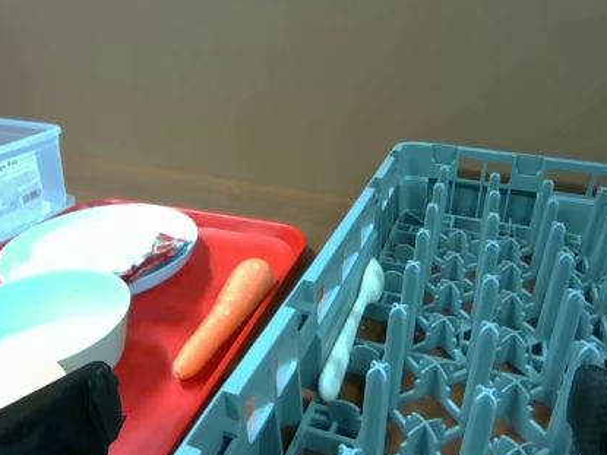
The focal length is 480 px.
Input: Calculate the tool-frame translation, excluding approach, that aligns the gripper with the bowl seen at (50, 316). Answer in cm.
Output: Left by 23.5 cm and down by 16.1 cm.
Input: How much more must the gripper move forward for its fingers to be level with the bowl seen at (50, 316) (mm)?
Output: Around 234 mm.
